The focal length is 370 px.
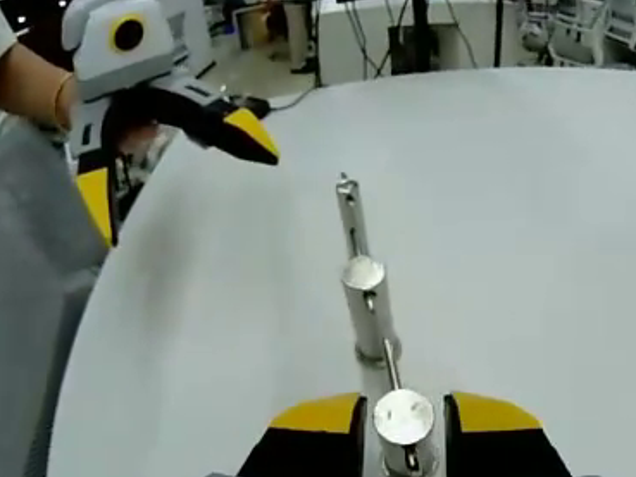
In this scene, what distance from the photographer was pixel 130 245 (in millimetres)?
323

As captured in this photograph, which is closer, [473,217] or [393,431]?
[393,431]

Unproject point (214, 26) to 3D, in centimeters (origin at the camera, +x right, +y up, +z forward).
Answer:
(-177.2, 321.8, 483.4)

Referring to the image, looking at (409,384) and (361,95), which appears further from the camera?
(361,95)

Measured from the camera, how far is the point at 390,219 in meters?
0.273

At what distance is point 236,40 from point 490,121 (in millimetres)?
5472

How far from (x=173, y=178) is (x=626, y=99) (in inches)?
26.42

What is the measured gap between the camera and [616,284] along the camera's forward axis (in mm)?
176

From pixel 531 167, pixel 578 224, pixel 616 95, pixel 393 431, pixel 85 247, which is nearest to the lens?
pixel 393 431

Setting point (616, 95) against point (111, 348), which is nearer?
point (111, 348)

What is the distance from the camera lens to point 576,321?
16.9 cm

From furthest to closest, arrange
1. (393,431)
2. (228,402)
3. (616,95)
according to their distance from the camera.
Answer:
(616,95)
(228,402)
(393,431)

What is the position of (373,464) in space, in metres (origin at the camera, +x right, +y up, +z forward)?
(0.020, -0.105, 0.144)

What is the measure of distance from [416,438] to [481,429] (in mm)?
25

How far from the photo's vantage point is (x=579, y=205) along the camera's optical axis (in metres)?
0.239

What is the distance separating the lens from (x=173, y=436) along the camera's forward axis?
17.3 cm

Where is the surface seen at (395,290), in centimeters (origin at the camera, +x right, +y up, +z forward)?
(4.8, -3.2, 22.1)

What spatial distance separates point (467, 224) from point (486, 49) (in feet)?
6.512

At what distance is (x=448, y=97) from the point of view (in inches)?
17.72

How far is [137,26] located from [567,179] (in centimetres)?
36.8

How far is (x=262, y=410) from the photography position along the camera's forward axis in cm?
17.8

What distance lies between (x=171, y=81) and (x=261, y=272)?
157 mm

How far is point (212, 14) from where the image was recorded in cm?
473.3
